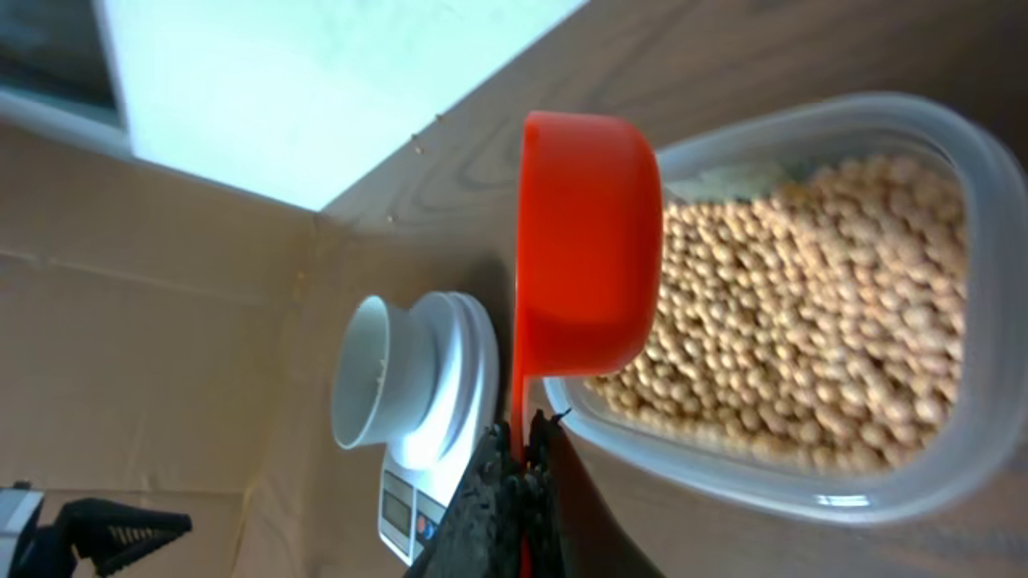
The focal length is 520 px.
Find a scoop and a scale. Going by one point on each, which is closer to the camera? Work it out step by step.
Scoop: at (590, 222), depth ~ 9.5 cm
Scale: at (429, 455), depth ~ 38.9 cm
Compare the depths: 9.5 < 38.9
Answer: scoop
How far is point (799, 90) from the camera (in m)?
0.243
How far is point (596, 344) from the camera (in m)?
0.097
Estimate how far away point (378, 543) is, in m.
0.500
